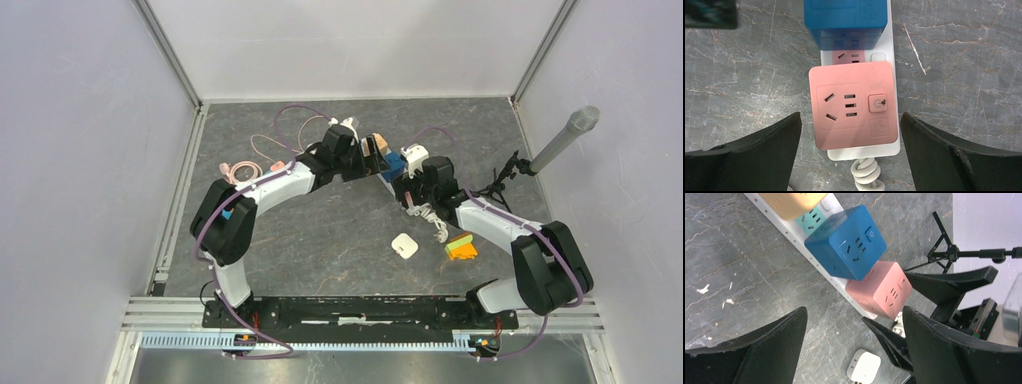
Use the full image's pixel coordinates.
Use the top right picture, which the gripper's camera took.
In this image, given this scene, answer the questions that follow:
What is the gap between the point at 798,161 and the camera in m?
0.206

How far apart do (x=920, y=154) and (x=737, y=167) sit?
95 millimetres

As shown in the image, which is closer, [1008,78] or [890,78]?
[890,78]

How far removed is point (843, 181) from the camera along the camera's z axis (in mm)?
210

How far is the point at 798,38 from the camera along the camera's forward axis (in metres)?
0.205

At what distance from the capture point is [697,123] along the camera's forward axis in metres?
0.198

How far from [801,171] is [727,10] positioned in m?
0.192

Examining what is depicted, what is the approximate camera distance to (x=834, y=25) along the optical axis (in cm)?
12.0

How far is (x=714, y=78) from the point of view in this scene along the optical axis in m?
0.199

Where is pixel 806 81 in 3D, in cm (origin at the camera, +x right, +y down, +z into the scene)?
(-5.5, -1.7, 20.6)

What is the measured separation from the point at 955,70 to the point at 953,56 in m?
0.019

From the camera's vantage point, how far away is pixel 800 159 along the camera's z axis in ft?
0.676

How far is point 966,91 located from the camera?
0.220 m

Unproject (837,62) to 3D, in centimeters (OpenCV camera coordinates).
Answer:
(-1.6, -3.5, 17.7)

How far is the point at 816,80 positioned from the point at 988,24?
24.1cm

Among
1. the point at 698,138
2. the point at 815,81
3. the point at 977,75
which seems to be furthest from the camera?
the point at 977,75

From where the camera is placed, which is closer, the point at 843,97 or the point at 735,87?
the point at 843,97
